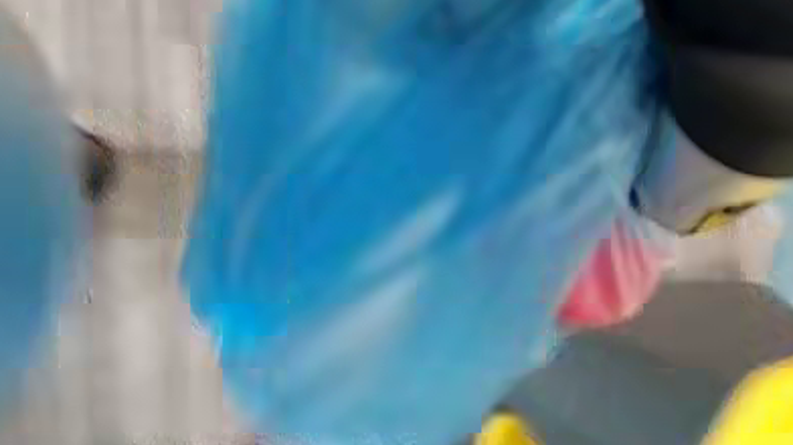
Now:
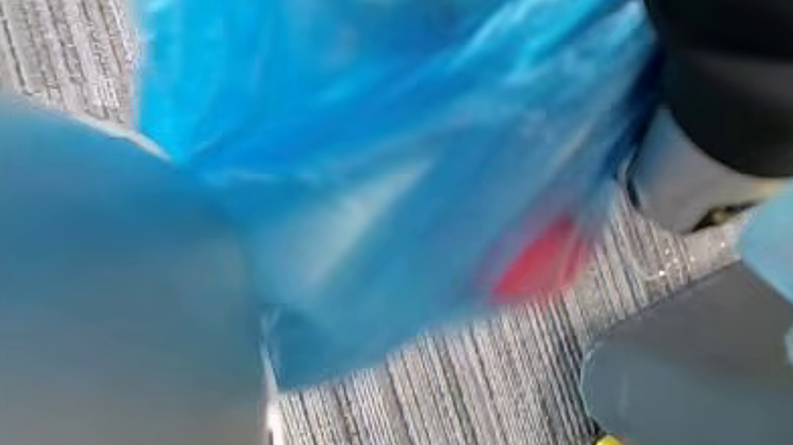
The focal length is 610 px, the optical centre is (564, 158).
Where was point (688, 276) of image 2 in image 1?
hidden
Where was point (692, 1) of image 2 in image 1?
on the gripper
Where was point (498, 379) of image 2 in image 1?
hidden
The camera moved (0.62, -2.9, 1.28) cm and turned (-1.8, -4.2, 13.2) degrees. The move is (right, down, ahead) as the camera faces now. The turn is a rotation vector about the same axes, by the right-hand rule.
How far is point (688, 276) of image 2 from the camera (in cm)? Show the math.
Match in image 1: hidden, so can't triangulate
Depth by eye ≈ 67.0 cm
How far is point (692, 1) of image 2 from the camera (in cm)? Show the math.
Match in image 1: it moves with the camera, so can't triangulate
Depth by eye ≈ 6.1 cm
